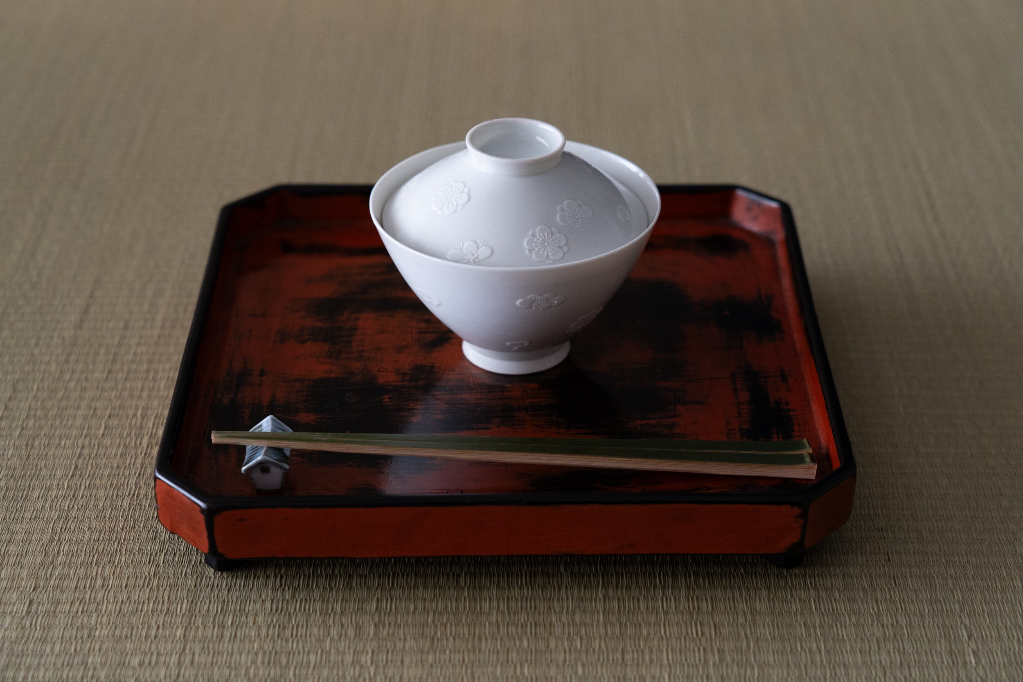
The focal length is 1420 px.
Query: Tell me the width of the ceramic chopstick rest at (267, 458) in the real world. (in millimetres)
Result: 18 mm
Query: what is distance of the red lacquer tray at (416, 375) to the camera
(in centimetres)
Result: 64.2 cm
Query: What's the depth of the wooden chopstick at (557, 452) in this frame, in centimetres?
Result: 58.0 cm
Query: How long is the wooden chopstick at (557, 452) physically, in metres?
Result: 0.246 m
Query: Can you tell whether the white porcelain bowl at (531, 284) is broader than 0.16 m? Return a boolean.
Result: false
